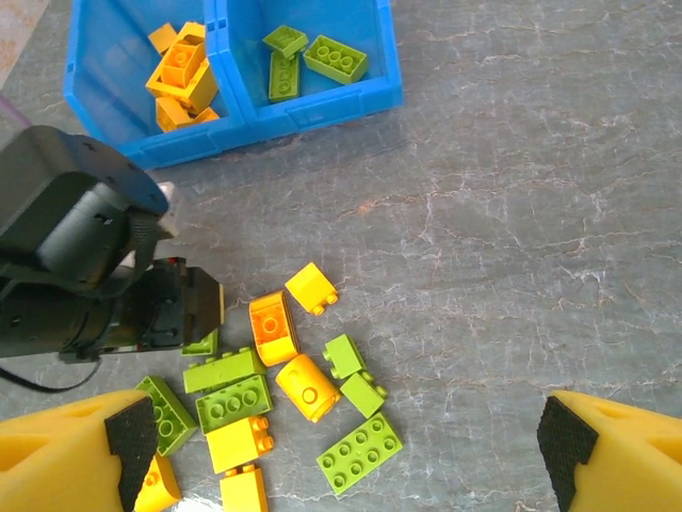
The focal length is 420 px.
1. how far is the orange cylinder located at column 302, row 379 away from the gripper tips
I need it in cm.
25.9
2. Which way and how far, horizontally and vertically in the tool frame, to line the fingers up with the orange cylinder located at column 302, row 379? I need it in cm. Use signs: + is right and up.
-3.6, -17.0
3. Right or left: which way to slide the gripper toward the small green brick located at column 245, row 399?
left
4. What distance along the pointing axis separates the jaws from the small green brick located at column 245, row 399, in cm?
20.2
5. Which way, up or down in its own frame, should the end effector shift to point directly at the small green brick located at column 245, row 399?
down
